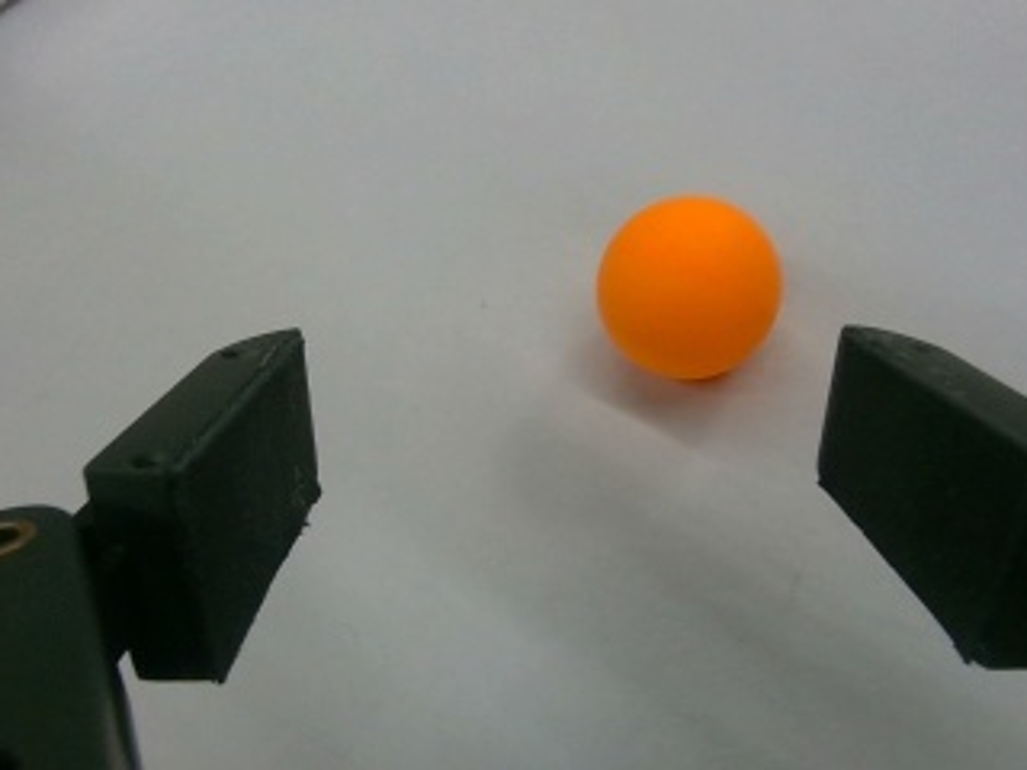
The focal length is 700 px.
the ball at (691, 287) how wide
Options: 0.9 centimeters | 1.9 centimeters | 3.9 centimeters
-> 3.9 centimeters
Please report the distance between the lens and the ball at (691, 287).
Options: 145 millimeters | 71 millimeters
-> 145 millimeters
